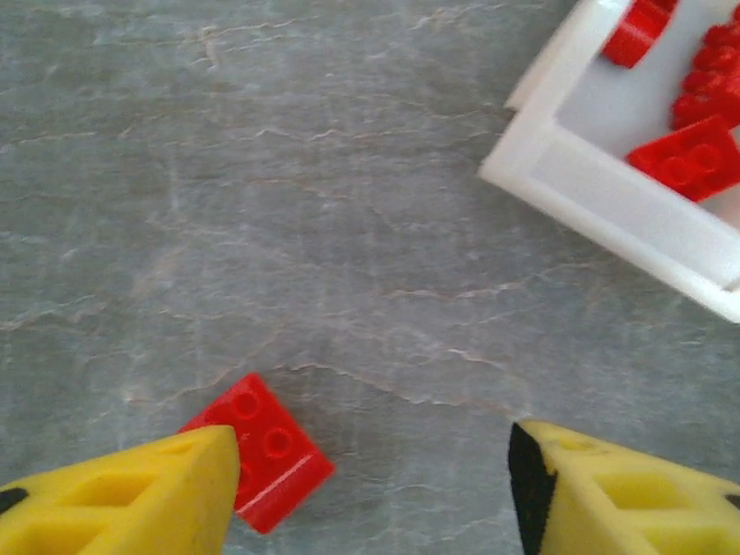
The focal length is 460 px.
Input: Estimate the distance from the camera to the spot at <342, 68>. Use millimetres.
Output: Somewhere near 205 millimetres.
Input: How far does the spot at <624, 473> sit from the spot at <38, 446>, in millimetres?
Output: It's about 179 millimetres.
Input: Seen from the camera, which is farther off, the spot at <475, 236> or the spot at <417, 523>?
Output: the spot at <475, 236>
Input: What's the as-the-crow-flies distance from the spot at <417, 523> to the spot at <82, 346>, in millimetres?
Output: Best guess: 141 millimetres.
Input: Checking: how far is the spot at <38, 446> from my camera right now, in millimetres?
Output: Close to 157 millimetres.
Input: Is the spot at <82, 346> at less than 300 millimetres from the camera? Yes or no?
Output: yes
